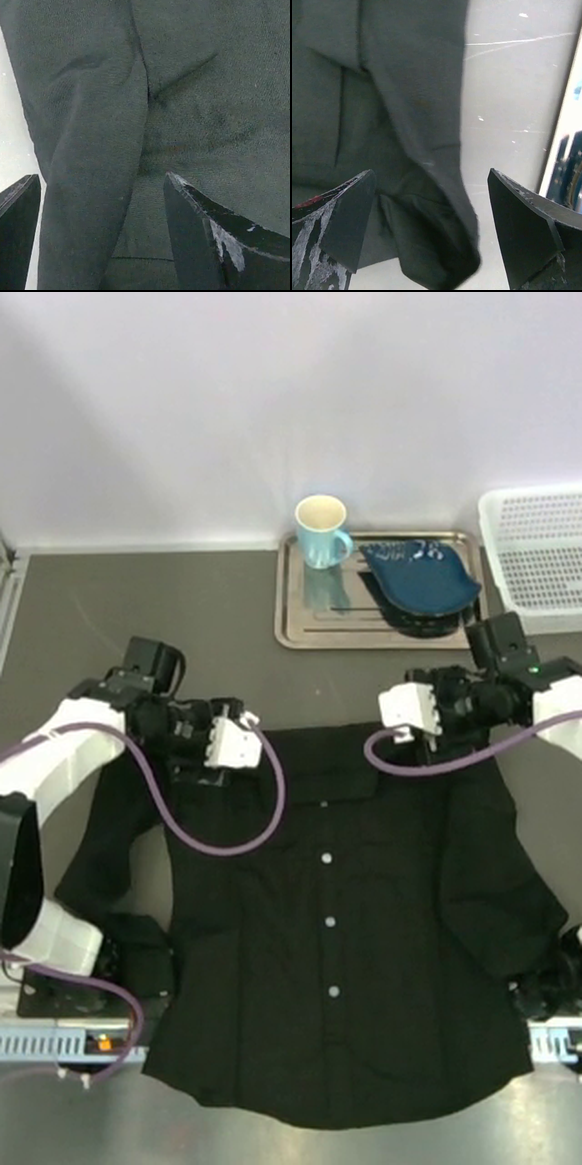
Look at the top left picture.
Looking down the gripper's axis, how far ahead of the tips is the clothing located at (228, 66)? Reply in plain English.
About 2.7 in, forward only.
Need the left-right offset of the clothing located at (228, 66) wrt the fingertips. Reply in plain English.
Should be 2.8 in to the right.
